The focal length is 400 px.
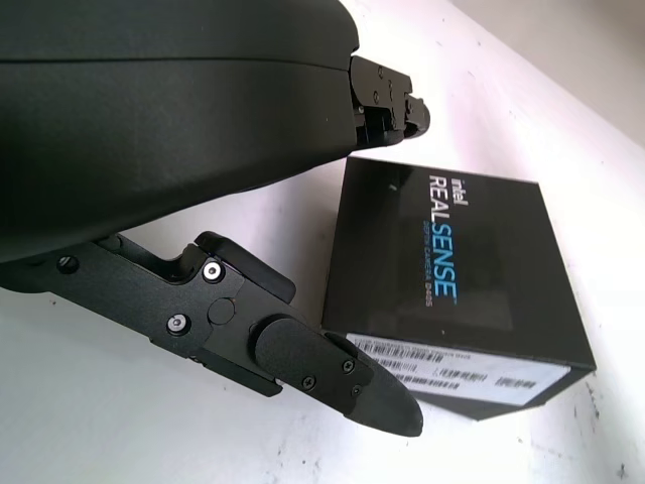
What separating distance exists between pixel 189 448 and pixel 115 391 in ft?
0.103

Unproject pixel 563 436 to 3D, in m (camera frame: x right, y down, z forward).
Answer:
(0.145, 0.118, 0.234)

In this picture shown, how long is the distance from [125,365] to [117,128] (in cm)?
11.2

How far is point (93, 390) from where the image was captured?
0.416 ft

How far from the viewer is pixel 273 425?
0.151m

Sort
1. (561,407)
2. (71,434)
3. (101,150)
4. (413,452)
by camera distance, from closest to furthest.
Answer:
1. (101,150)
2. (71,434)
3. (413,452)
4. (561,407)

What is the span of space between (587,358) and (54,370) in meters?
0.172

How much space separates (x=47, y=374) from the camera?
122 millimetres

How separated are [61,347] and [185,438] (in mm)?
51

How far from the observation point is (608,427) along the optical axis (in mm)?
262

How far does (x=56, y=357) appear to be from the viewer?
4.93 inches

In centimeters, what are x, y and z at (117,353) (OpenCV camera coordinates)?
(-7.1, 4.0, 13.6)

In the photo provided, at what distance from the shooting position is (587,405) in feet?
0.857

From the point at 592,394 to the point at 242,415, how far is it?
25.3 centimetres

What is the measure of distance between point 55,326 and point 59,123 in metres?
0.109

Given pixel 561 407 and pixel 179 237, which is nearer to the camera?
pixel 179 237

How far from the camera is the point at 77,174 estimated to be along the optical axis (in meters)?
0.047

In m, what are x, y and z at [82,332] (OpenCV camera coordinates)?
(-0.081, 0.032, 0.132)

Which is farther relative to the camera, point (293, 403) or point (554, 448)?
point (554, 448)

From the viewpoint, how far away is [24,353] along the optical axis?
12.1 cm

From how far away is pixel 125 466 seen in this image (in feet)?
0.398

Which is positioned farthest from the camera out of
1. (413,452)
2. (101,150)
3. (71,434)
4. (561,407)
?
(561,407)

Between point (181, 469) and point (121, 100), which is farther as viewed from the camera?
point (181, 469)
